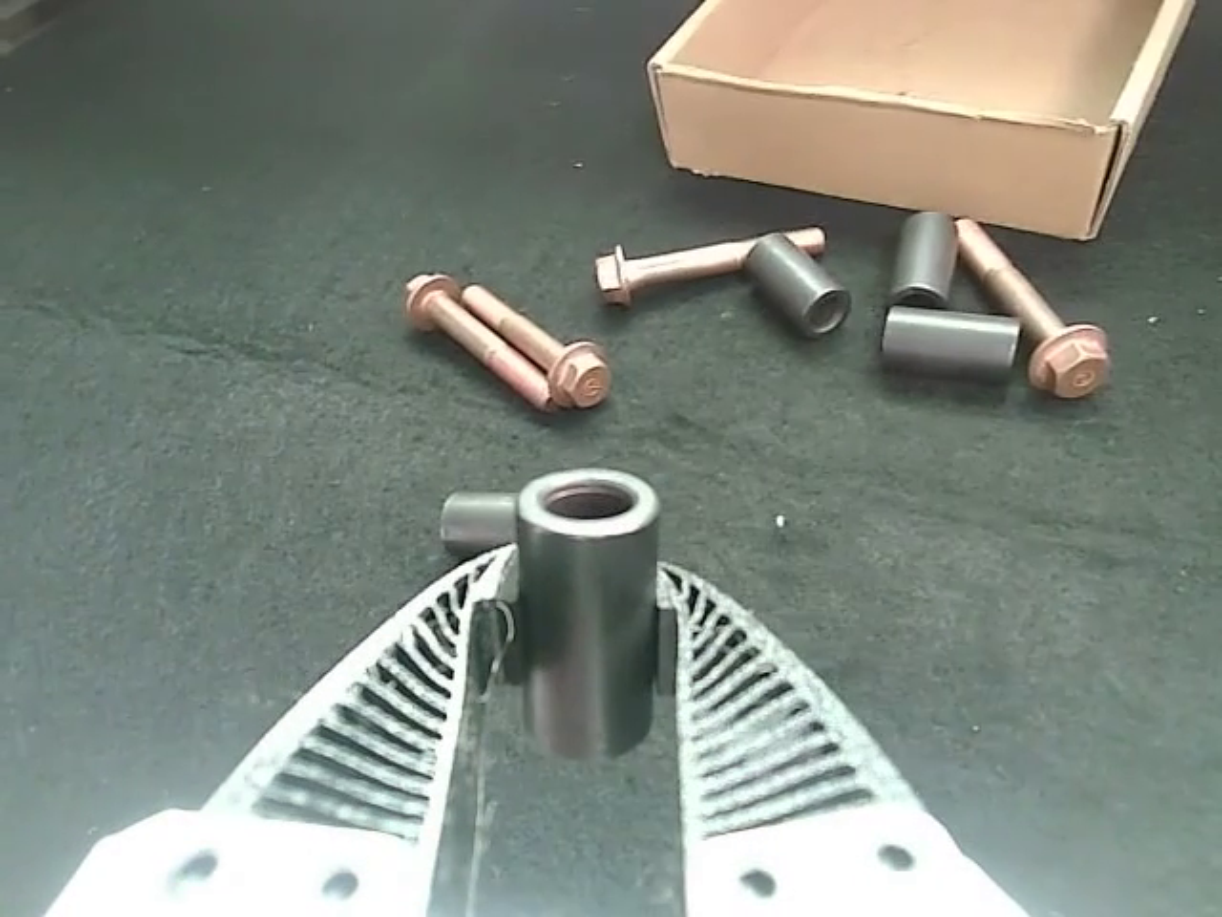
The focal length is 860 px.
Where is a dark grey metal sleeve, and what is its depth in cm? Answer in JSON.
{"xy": [799, 287], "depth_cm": 27.9}
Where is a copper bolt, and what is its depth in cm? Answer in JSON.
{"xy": [1072, 363], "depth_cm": 23.4}
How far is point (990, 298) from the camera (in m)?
0.268
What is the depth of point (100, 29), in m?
0.652
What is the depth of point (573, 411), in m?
0.293
